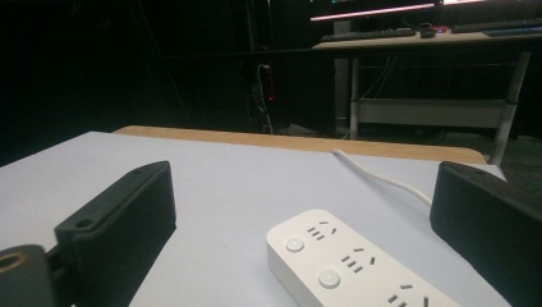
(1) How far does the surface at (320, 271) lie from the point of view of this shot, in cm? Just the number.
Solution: 20.3
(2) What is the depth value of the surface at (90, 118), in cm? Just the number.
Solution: 121.5
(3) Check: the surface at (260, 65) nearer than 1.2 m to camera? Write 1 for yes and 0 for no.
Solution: 0
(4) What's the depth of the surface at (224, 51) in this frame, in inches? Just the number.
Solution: 64.5
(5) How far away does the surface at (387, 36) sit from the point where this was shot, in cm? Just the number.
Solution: 131.2
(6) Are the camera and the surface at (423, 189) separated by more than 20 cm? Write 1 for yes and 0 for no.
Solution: 1
